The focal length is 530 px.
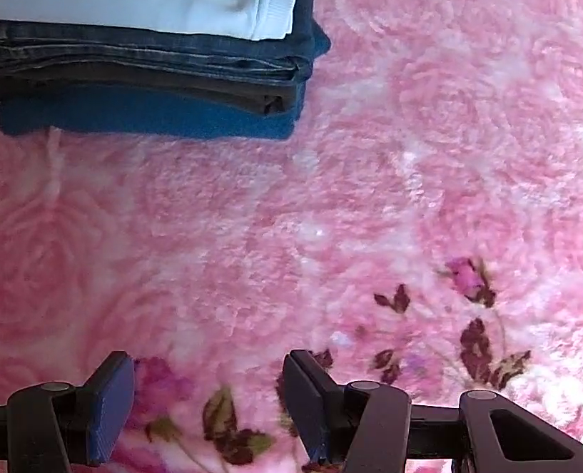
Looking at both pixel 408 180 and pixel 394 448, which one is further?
pixel 408 180

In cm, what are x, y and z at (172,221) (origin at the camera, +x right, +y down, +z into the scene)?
(-9.4, -1.2, 41.7)

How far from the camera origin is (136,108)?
1.355 feet

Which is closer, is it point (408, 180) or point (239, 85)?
point (239, 85)

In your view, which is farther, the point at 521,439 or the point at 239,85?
the point at 239,85

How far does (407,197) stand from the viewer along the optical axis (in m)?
0.446

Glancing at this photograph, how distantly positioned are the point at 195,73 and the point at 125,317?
18.6 centimetres

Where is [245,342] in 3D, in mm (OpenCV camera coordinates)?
(-33, 77, 383)

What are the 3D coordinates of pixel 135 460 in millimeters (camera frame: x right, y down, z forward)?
(-106, 161, 344)

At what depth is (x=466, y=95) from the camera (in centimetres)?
50.2

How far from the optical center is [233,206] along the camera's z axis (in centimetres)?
42.6

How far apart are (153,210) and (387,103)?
24.0cm

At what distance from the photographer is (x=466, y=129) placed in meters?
0.484

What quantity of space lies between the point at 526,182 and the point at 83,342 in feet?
1.339

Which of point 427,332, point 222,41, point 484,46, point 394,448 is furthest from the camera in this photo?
point 484,46

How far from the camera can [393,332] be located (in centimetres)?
39.6

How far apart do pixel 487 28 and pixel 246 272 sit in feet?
1.299

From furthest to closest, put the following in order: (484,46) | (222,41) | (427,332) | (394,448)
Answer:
(484,46) > (427,332) > (222,41) > (394,448)

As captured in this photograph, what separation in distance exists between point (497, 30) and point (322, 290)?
0.375 metres

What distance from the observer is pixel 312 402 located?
9.8cm

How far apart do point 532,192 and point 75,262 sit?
40.5cm

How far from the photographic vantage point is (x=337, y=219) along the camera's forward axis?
43.1cm

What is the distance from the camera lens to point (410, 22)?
21.13 inches
